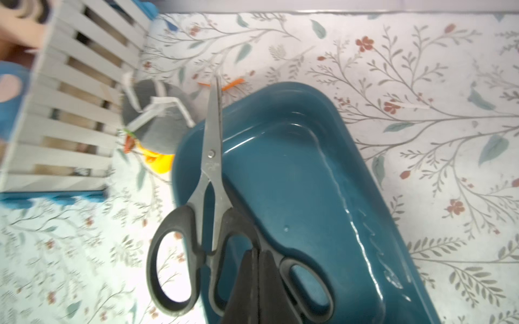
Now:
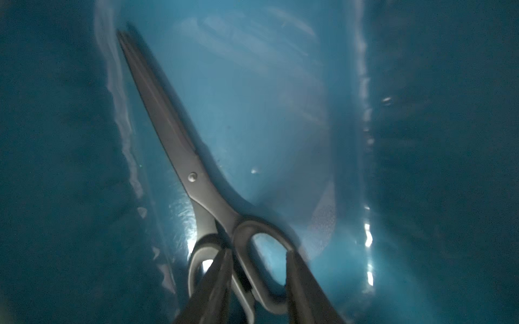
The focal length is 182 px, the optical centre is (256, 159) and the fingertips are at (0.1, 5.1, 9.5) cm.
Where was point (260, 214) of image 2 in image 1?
[295, 255]
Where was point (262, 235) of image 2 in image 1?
[299, 267]
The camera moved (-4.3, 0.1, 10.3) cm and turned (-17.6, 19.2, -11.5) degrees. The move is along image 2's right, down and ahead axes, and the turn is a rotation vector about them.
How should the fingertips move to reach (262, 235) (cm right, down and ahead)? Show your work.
In image 1: (299, 267)
Lens distortion: small, but non-square pixels can throw off triangulation
Depth by eye ≈ 11.8 cm
Right of the camera ≈ 0.4 cm
Down from the camera ≈ 4.6 cm
From the fingertips = (right, down, depth) − fingertips = (0.4, 4.6, 11.8) − (0.1, 5.1, 9.5) = (0.3, -0.5, 2.3) cm
Between the fingers? no
